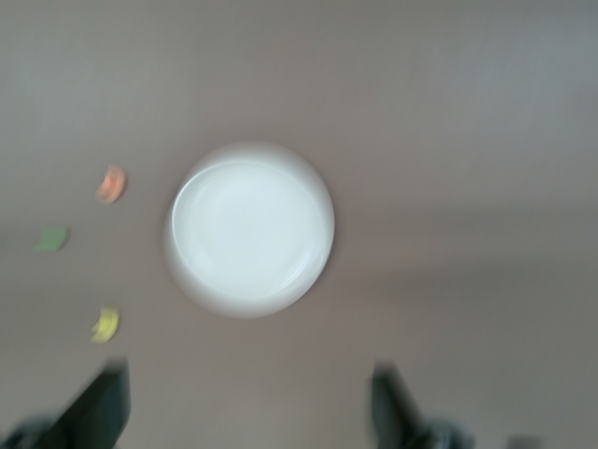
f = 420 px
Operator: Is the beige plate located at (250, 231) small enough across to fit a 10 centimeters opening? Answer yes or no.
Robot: No
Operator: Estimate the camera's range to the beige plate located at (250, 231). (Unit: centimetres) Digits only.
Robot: 52.8
